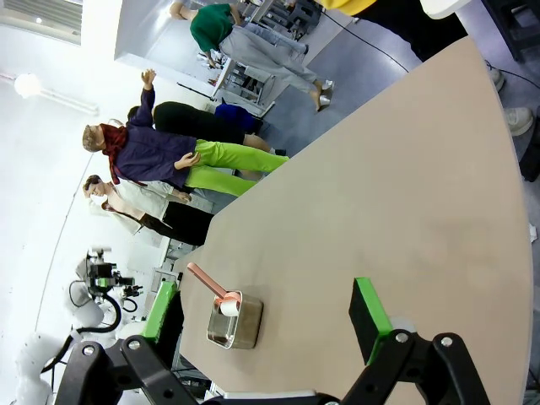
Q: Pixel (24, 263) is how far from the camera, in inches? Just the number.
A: 142.1
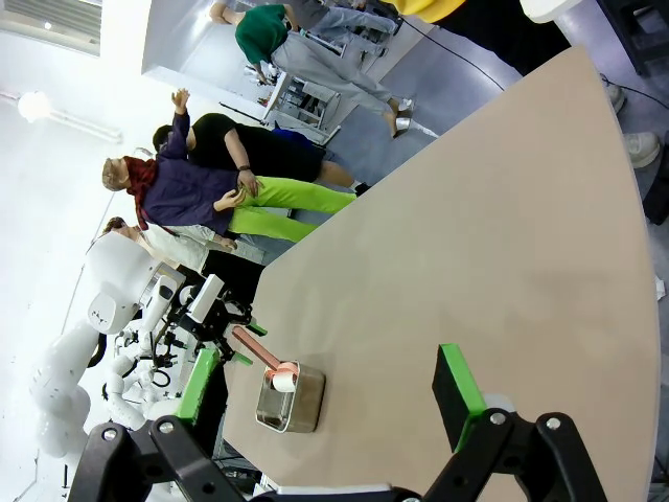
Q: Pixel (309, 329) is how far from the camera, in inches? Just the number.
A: 29.8
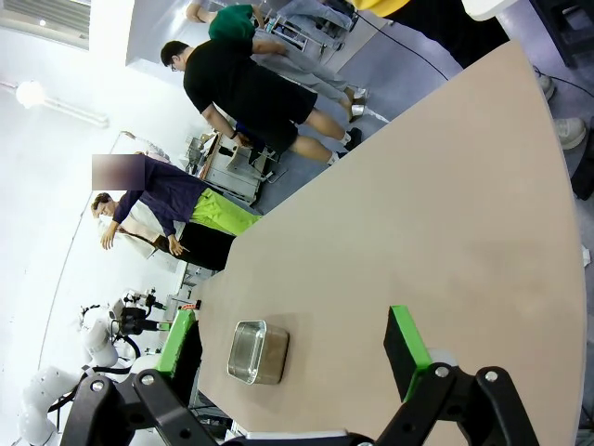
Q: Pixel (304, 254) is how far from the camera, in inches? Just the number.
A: 27.3
